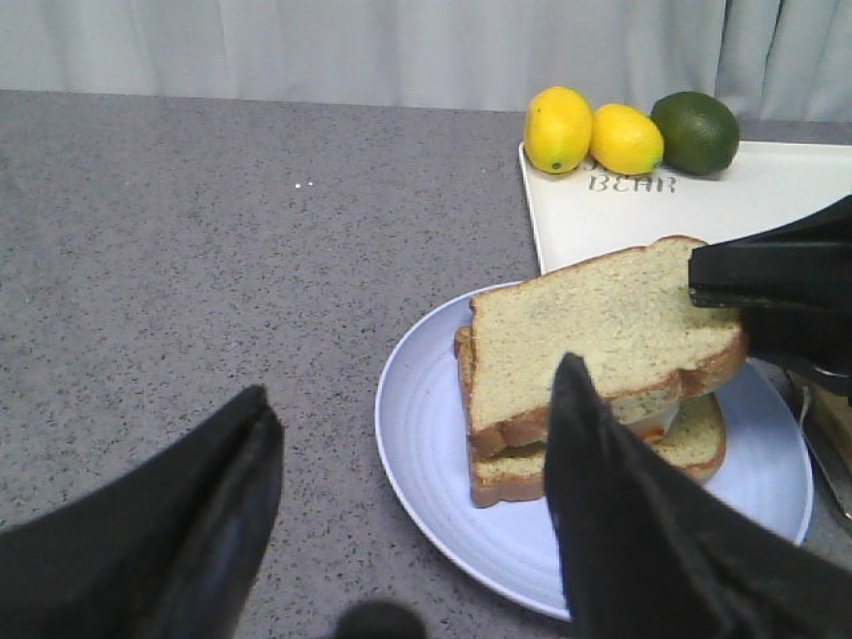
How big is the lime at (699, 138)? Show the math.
True span ~ 7.8 cm
Edge pixels: (686, 92), (710, 174)
Span in the image = sqrt((710 - 686)**2 + (174 - 92)**2) = 85 px
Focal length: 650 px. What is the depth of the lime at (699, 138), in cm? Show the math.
Depth = focal length * true span / span in the image = 650 * 7.8 / 85 = 59.6 cm
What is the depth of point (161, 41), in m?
0.680
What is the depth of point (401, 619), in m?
0.293
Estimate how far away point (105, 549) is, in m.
0.067
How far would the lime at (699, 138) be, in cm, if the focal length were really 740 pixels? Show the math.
Depth = focal length * true span / span in the image = 740 * 7.8 / 85 = 67.9 cm
